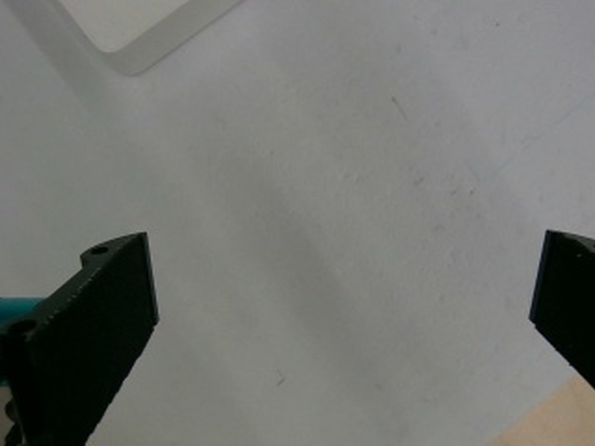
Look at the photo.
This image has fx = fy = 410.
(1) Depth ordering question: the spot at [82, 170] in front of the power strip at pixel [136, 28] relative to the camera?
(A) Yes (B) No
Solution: (B)
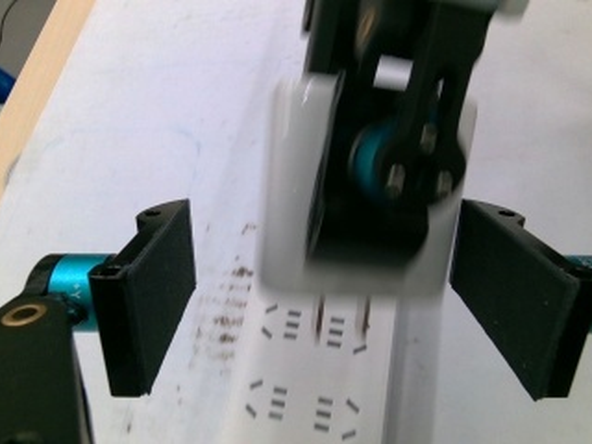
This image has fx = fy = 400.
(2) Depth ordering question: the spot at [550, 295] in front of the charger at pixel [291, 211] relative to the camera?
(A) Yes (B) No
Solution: (A)
